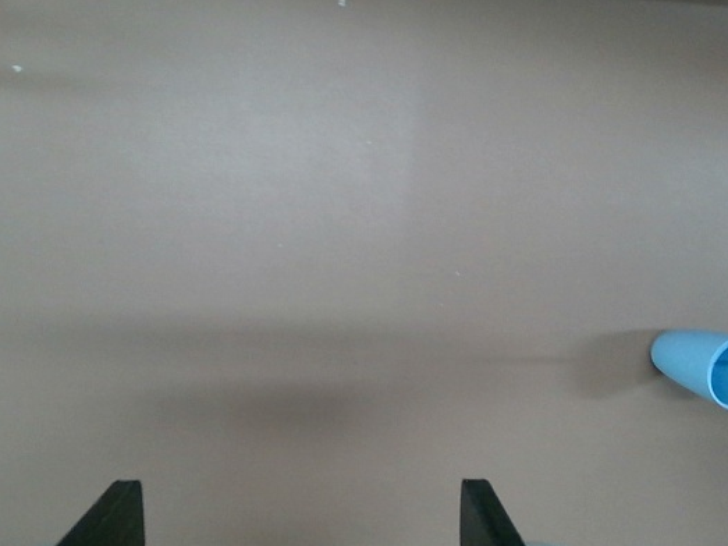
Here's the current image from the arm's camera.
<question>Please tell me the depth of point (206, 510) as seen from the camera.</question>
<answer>601 millimeters</answer>
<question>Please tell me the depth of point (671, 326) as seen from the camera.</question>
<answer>675 millimeters</answer>
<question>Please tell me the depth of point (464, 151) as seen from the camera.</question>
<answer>601 millimeters</answer>
